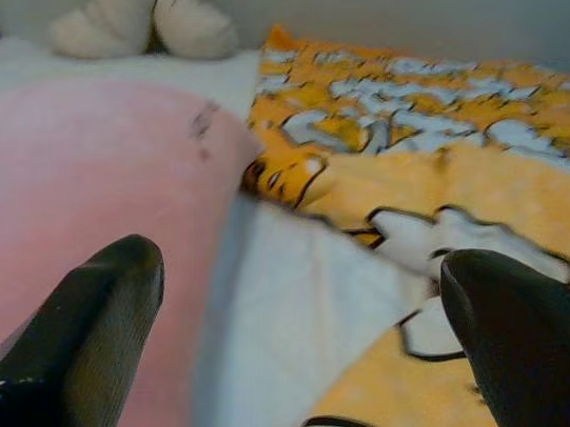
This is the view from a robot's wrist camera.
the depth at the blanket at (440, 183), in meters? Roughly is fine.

0.40 m.

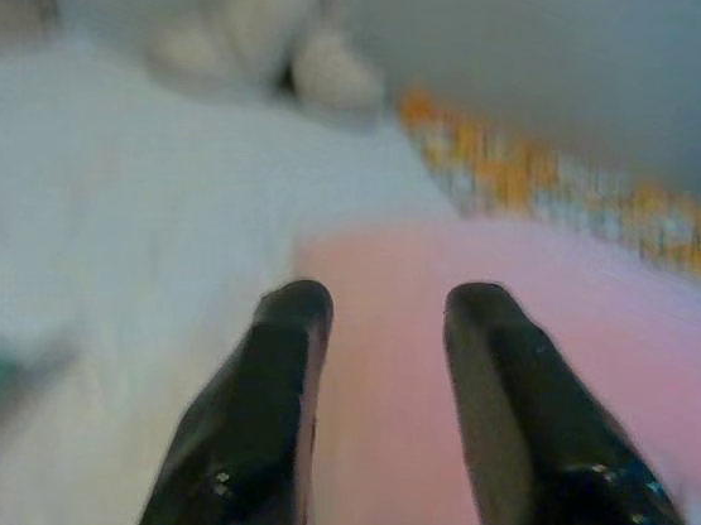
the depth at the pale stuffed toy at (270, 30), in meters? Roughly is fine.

0.99 m.

